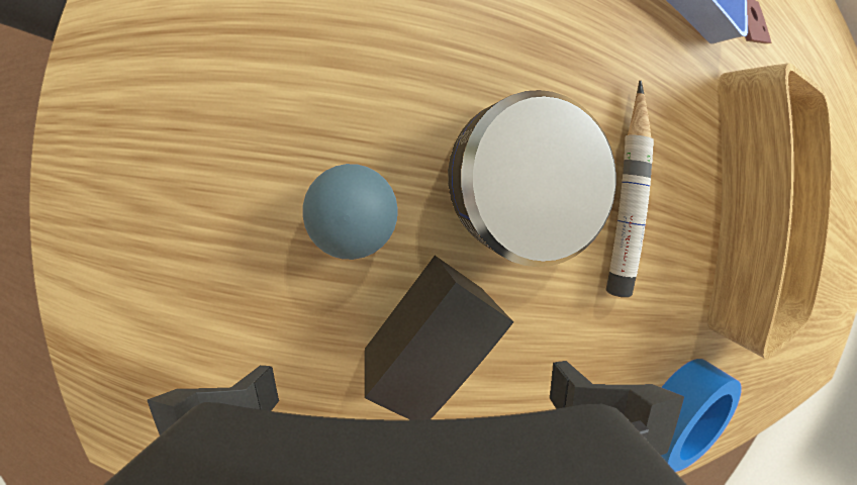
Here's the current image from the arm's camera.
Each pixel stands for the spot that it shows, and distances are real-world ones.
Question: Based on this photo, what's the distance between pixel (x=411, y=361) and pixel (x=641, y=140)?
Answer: ~18 cm.

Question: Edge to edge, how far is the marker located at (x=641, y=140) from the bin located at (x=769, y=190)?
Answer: ~11 cm.

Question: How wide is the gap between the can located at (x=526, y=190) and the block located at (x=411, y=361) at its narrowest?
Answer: ~2 cm.

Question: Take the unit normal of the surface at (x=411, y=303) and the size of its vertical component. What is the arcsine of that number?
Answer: ~0 degrees.

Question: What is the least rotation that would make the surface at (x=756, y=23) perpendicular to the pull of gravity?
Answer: ~4 degrees.

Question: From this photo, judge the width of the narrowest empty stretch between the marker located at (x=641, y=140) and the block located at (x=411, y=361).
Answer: ~9 cm.

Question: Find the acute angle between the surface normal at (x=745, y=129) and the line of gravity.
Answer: ~90 degrees.

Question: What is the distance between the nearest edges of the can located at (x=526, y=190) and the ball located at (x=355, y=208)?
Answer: ~3 cm.

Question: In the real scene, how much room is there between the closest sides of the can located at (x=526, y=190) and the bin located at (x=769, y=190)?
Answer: ~16 cm.

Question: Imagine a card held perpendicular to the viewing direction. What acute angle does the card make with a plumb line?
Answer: ~75 degrees.

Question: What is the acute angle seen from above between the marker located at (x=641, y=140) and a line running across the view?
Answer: ~86 degrees.

